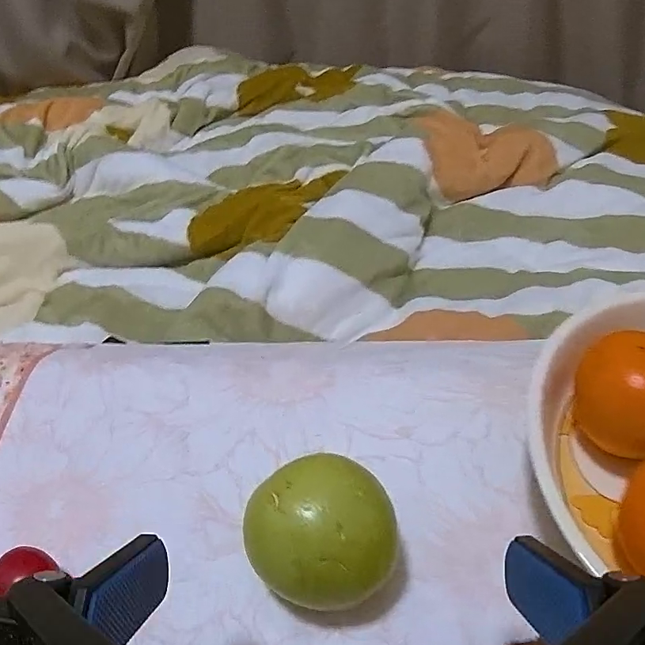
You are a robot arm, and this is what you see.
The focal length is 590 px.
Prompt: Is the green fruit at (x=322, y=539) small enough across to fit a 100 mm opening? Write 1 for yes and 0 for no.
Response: 1

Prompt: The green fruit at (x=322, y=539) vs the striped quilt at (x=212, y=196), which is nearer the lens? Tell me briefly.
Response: Should be the green fruit.

